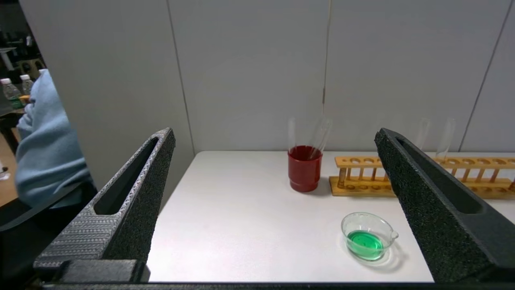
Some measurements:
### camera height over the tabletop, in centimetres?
39.3

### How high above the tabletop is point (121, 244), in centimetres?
33.7

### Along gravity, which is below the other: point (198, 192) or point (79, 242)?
point (198, 192)

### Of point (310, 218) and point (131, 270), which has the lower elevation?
point (310, 218)

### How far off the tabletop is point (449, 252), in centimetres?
32.6

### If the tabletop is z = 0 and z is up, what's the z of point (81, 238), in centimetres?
34.3

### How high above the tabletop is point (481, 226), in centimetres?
33.6

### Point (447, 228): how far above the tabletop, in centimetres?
33.2

